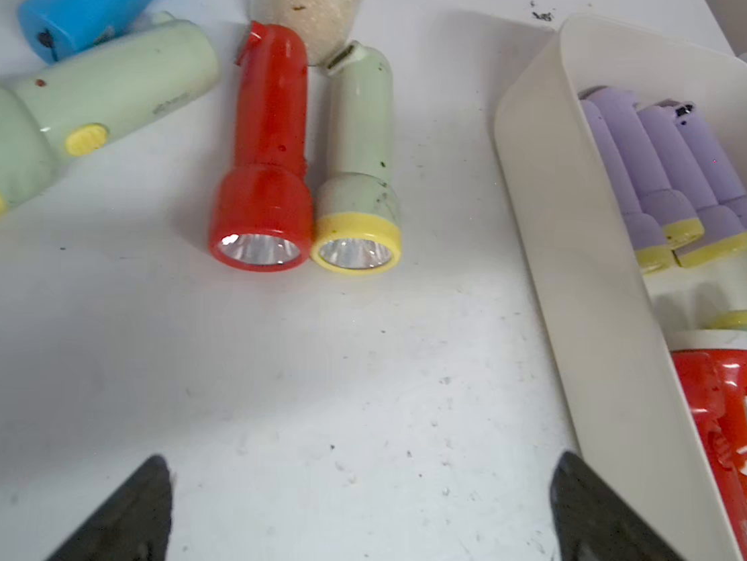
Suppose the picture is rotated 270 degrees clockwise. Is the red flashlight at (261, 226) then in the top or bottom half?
bottom
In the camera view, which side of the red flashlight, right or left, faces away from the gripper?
left
